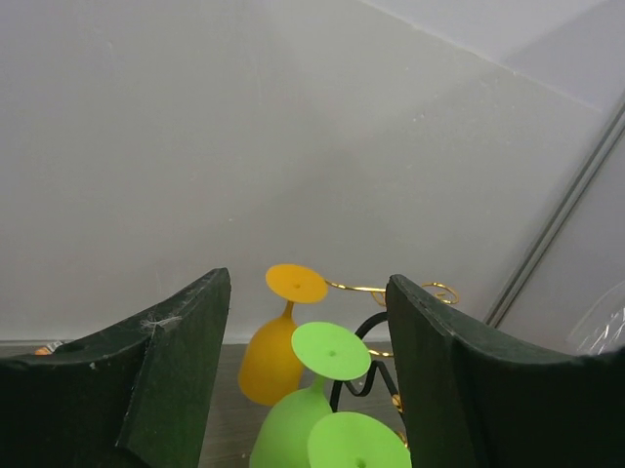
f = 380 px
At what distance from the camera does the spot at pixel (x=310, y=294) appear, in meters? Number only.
0.44
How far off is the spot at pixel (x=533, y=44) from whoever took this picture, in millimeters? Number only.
628
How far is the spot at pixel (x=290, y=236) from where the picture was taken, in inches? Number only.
26
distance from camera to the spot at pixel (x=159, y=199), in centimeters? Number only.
55
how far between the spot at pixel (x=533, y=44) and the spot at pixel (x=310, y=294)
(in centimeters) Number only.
57
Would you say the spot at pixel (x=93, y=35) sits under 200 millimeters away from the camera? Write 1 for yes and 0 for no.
0
